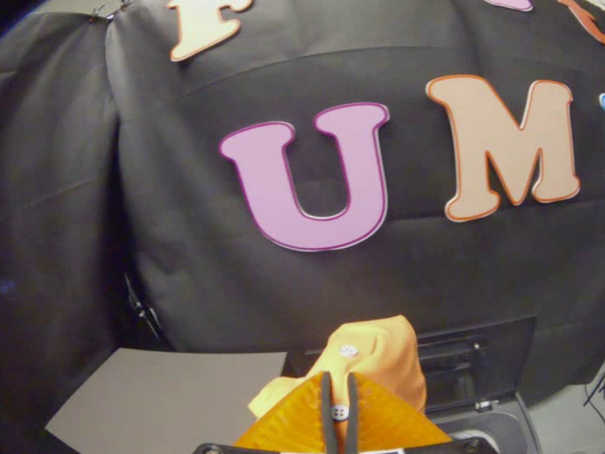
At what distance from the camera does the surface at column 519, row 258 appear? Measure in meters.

Looks like 0.529 m.

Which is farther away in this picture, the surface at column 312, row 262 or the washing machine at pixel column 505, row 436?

My answer is the surface at column 312, row 262.

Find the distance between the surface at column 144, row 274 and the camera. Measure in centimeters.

About 65.4 cm.

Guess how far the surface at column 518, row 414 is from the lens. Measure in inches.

I'd estimate 11.0 in.

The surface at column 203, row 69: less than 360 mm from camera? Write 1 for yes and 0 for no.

0

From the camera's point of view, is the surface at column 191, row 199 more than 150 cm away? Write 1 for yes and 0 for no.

0

